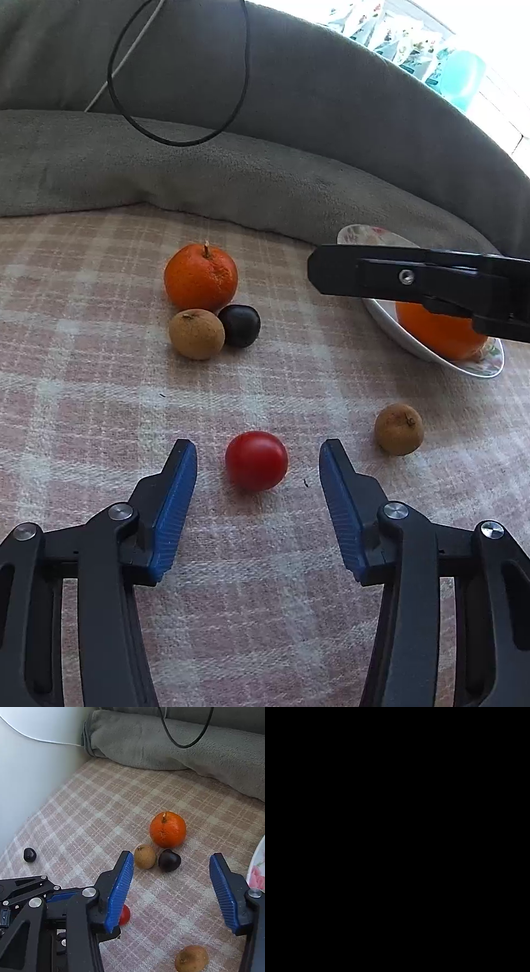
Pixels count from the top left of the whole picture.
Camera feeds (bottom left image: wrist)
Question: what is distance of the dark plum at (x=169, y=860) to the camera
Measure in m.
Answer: Approximately 0.188 meters

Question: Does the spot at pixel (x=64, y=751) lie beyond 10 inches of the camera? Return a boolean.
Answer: True

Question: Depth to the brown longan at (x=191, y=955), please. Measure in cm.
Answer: Approximately 12.6 centimeters

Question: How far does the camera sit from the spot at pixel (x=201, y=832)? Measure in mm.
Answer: Approximately 206 millimeters

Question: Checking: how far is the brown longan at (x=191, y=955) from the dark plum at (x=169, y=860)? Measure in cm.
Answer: Approximately 9.7 centimeters

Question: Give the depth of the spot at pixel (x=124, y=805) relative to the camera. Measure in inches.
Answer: Approximately 10.9 inches

